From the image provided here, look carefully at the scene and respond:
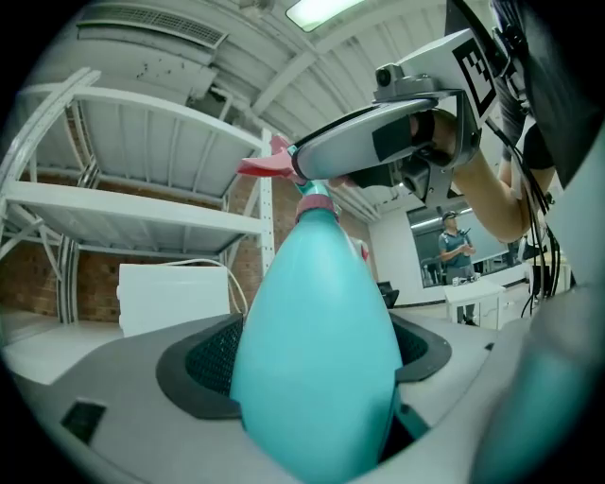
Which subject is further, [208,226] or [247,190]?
[247,190]

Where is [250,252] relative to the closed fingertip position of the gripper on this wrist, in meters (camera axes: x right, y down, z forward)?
(-0.498, 0.037, 1.056)

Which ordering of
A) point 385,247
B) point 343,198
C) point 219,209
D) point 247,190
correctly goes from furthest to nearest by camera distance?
point 385,247, point 343,198, point 247,190, point 219,209

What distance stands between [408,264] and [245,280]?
12.494 ft

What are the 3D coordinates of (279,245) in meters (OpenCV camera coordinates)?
(-0.285, 0.031, 1.422)

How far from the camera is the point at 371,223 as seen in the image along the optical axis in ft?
13.111

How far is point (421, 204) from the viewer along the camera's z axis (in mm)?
3132

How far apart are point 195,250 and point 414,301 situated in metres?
4.347

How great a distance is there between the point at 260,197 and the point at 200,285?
379 mm

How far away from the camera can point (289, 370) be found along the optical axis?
51 mm

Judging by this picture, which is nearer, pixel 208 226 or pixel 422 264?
pixel 208 226

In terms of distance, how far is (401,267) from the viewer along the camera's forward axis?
131.88 inches

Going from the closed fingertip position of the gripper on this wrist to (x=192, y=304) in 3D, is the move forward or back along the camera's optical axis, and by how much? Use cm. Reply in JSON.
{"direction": "forward", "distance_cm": 18.9}

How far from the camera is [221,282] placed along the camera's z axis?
37.7 centimetres

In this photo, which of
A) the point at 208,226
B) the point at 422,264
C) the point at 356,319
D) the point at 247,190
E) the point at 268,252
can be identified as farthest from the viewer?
the point at 422,264

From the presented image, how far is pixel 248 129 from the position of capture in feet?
3.568

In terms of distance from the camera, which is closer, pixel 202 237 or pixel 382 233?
pixel 202 237

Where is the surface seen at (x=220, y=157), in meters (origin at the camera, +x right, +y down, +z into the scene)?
(-0.463, -0.453, 0.629)

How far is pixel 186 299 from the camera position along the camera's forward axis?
0.293 m

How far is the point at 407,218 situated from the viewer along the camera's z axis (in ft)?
11.126

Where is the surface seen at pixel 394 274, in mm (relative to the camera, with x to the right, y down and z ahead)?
(2314, 864, 3431)

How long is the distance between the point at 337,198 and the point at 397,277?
268.0 centimetres

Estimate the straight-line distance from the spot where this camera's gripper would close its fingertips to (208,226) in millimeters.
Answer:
401

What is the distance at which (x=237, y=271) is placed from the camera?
1043 mm

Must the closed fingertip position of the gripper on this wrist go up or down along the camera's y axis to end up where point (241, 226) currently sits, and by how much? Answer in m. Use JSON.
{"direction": "up", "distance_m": 0.105}

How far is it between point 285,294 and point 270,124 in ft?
6.321

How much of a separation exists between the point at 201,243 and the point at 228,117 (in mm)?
1322
